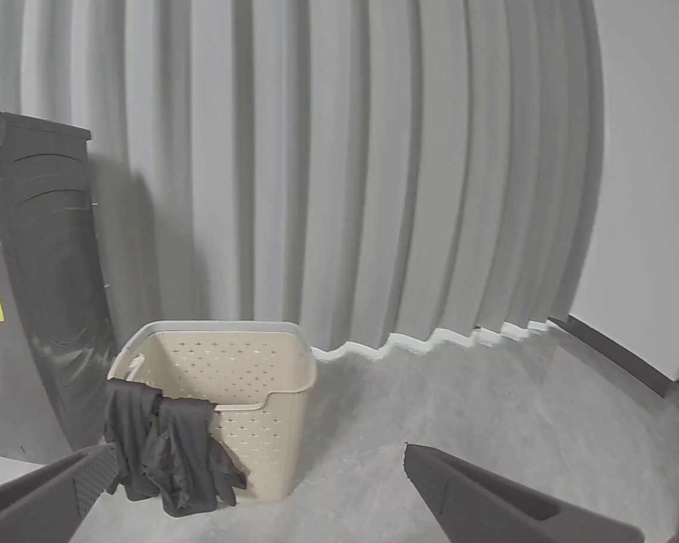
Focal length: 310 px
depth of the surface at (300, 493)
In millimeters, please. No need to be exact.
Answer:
about 626 mm
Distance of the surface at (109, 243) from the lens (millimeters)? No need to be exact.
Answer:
about 828 mm
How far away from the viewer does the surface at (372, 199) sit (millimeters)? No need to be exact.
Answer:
about 1123 mm
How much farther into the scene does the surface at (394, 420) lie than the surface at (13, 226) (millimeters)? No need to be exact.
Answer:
about 569 mm
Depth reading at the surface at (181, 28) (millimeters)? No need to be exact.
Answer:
about 745 mm
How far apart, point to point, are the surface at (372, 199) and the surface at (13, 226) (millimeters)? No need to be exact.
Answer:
about 1047 mm
